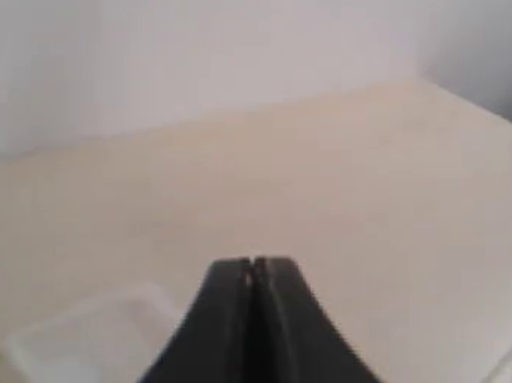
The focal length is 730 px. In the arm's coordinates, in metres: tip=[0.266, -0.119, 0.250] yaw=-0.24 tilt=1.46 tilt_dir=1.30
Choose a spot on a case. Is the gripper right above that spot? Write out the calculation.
Case: pixel (90, 346)
Spot straight below the gripper: below the picture
Error right in the picture ≈ -0.034 m
Error up in the picture ≈ 0.281 m
Picture right, in the arm's axes = (cos(yaw), sin(yaw)) = (cos(-0.24), sin(-0.24)) = (0.971, -0.238)
Picture up, in the arm's axes = (-sin(yaw), cos(yaw)) = (0.238, 0.971)
Move = error right × picture right + error up × picture up = -0.034 × (0.971, -0.238) + 0.281 × (0.238, 0.971) = (0.034, 0.281) m
Target = tip + move = (0.266, -0.119) + (0.034, 0.281) = (0.300, 0.162) m
Distance to move = √(0.034² + 0.281²) = 0.283 m
Lined up (within 0.02 m)? 0.283 ≥ 0.02, so no
